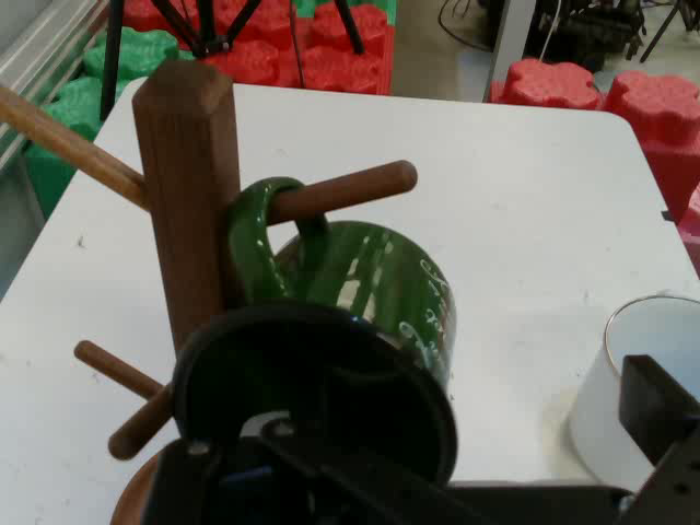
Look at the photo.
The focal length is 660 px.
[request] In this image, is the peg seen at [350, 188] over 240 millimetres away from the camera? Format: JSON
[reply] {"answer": false}
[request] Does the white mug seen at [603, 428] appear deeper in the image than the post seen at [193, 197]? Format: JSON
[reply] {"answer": true}
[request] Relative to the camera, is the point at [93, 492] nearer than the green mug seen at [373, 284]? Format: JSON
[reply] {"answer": false}
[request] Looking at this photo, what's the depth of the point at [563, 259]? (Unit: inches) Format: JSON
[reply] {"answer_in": 24.1}
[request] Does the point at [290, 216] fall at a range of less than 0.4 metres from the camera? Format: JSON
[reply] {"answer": true}
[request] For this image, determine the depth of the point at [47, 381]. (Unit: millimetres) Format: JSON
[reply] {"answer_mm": 486}
